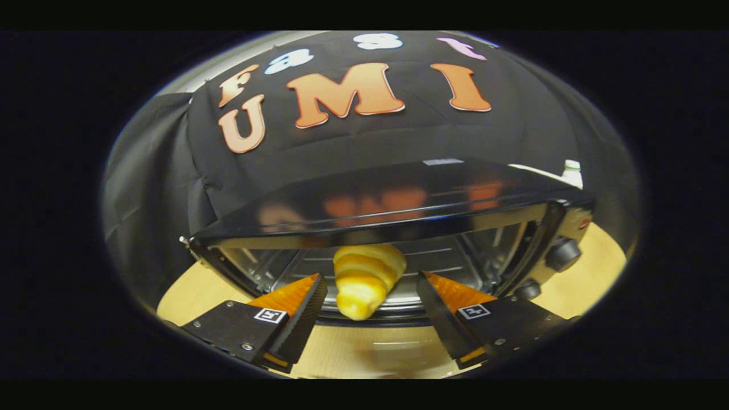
In this image, the depth of the spot at pixel (499, 311) is roughly 2 inches.
The depth at the spot at pixel (446, 291) is 4 inches.
In camera coordinates, the spot at pixel (469, 312) has a depth of 3 inches.
